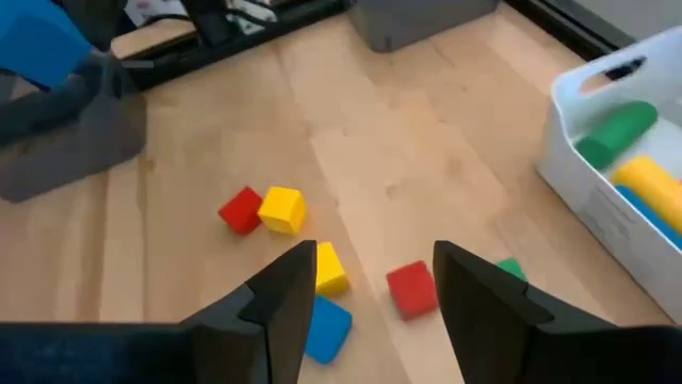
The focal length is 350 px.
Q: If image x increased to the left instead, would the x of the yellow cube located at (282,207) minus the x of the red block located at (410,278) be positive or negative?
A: positive
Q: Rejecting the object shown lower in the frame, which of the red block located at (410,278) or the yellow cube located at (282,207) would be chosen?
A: the yellow cube
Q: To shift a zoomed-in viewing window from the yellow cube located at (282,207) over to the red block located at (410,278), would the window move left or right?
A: right
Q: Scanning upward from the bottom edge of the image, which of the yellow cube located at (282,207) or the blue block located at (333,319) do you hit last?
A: the yellow cube
